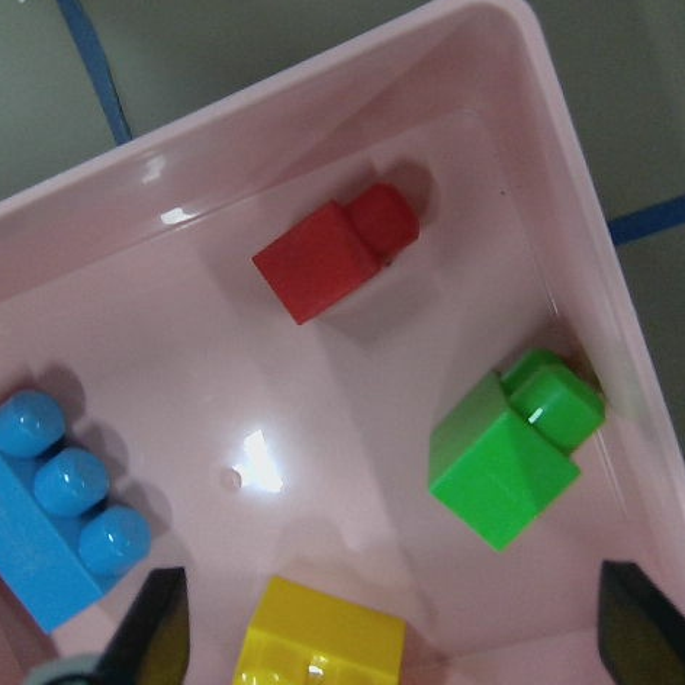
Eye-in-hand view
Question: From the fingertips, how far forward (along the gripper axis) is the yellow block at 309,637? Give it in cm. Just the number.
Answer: 11.0

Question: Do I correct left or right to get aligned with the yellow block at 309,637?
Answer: left

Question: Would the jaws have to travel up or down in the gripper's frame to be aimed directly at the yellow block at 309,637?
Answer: down

